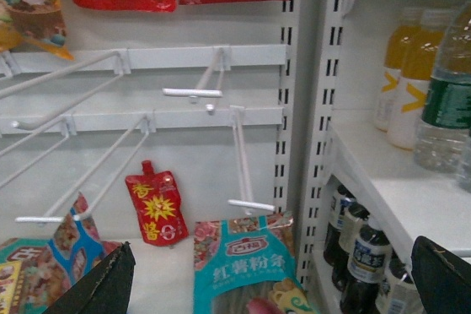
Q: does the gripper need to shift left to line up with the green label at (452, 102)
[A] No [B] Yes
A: A
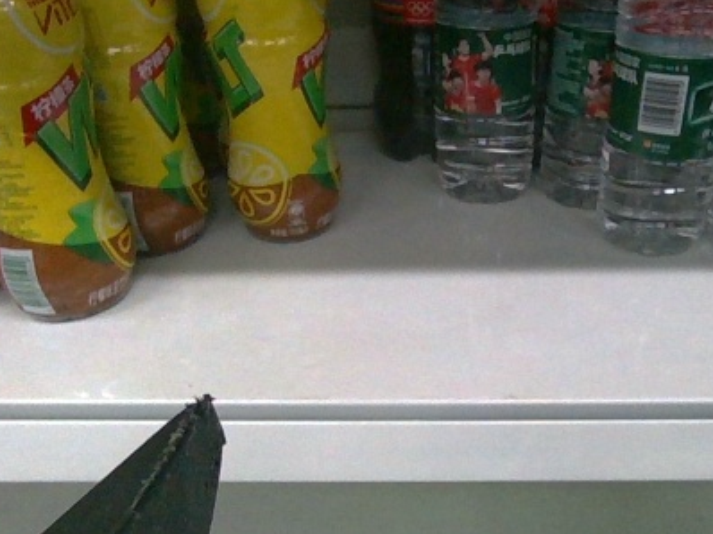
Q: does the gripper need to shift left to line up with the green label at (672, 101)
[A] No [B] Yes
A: A
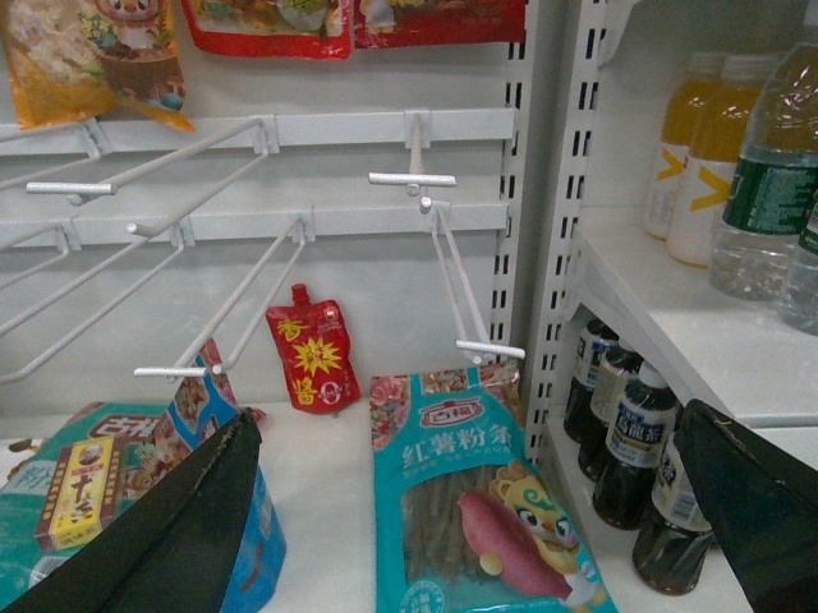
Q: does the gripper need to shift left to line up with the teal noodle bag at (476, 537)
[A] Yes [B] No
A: B
